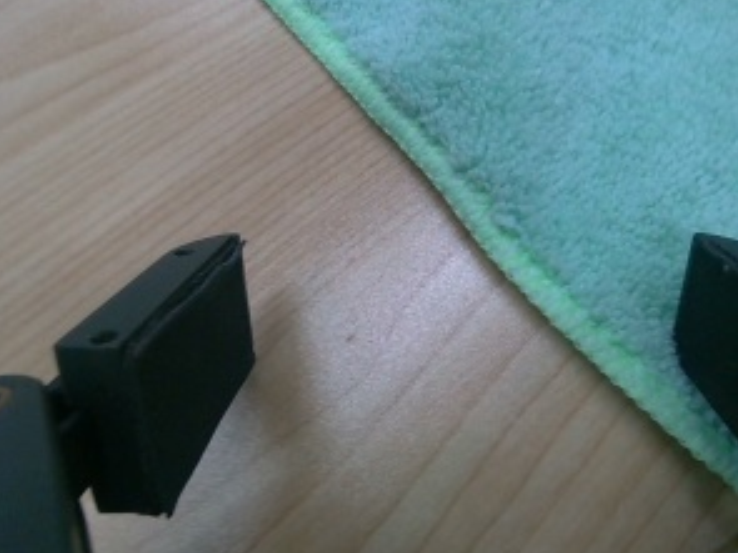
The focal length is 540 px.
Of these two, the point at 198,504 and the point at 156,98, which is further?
the point at 156,98

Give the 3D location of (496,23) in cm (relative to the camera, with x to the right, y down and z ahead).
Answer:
(2.8, -5.6, 11.8)

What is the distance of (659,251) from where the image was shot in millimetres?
94

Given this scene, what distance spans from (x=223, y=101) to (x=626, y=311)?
9.9 cm

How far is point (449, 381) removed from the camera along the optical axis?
0.10 m

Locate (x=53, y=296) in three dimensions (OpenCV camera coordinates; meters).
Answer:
(-0.064, 0.004, 0.119)

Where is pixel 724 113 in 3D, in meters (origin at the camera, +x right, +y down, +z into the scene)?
(0.072, -0.033, 0.102)

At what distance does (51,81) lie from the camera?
13.8 cm

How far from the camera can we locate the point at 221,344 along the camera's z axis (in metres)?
0.09

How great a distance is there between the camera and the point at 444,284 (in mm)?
108

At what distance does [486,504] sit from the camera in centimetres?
9.4

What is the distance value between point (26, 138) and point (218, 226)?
0.175 feet

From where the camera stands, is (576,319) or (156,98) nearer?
(576,319)

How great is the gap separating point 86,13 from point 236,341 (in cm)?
10.5

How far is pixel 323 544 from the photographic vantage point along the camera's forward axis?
0.315ft

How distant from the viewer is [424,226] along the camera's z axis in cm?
11.3

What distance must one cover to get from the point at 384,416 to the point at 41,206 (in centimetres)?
8.9

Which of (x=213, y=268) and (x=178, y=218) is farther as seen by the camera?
(x=178, y=218)

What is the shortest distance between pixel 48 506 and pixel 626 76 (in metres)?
0.12

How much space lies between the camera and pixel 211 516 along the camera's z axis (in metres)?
0.10
